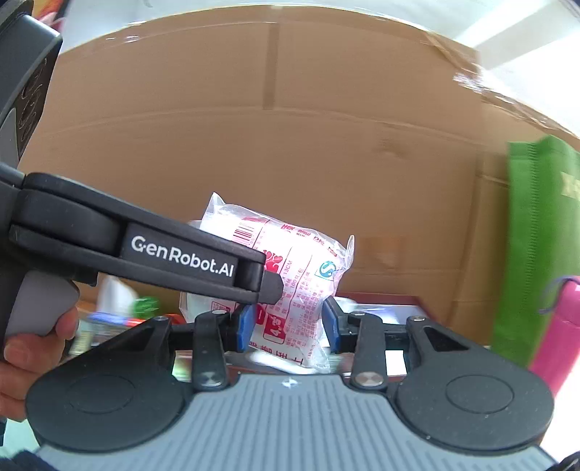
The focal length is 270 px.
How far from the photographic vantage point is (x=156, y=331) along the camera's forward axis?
78 millimetres

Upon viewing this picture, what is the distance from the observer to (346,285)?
0.40 meters

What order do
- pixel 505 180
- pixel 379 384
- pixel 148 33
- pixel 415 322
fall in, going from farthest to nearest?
pixel 505 180 → pixel 148 33 → pixel 415 322 → pixel 379 384

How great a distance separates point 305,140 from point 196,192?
0.553 ft

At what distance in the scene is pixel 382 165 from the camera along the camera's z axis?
358 millimetres

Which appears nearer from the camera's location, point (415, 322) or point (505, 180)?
point (415, 322)

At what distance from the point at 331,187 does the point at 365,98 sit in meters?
0.14

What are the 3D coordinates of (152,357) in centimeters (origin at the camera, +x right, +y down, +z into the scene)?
(-3.9, 3.3, 6.1)

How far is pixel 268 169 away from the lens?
0.36 meters

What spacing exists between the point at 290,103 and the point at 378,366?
34.7 centimetres

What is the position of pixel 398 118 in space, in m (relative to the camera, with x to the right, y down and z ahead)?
(0.151, -0.174, 0.341)

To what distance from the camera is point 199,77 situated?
32.0 cm

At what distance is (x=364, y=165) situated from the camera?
14.08 inches

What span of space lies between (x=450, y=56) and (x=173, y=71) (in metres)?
0.44

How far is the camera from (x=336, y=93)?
13.00 inches

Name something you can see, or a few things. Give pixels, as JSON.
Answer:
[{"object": "pack", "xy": [290, 290]}]

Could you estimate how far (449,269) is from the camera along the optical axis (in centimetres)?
40.6

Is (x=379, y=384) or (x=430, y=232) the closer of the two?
(x=379, y=384)
